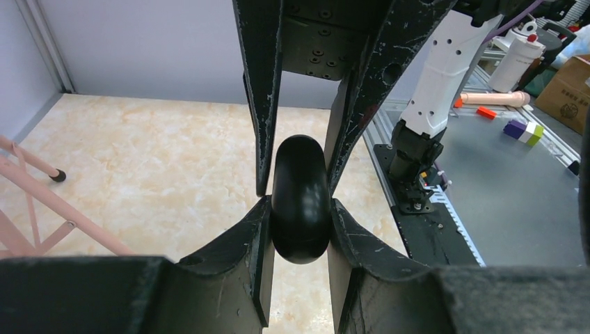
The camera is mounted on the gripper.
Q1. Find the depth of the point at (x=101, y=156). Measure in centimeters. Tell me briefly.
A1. Its depth is about 57.4 cm.

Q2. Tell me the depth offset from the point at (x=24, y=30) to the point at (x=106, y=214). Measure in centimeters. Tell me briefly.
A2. Around -13.4 cm, I think.

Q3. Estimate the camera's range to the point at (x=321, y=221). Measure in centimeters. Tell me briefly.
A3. About 11.4 cm from the camera.

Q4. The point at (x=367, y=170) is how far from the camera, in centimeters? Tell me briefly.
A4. About 65.0 cm from the camera.

